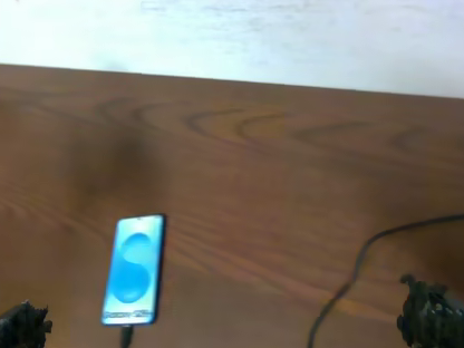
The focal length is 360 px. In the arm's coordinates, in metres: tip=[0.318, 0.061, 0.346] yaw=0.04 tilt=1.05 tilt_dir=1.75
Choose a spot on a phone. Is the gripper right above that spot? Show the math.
Phone: at (135, 270)
Spot straight below the gripper: below the picture
Gap right in the picture ≈ -0.189 m
Gap up in the picture ≈ 0.171 m
Picture right, in the arm's axes = (cos(yaw), sin(yaw)) = (cos(0.04), sin(0.04)) = (0.999, 0.040)
Picture up, in the arm's axes = (-sin(yaw), cos(yaw)) = (-0.040, 0.999)
Move = gap right × picture right + gap up × picture up = -0.189 × (0.999, 0.040) + 0.171 × (-0.040, 0.999) = (-0.196, 0.163) m
New position = tip + move = (0.318, 0.061) + (-0.196, 0.163) = (0.122, 0.224) m
Distance to move = √((-0.196)² + 0.163²) = 0.255 m
Lined up (within 0.02 m)? 0.255 ≥ 0.02, so no
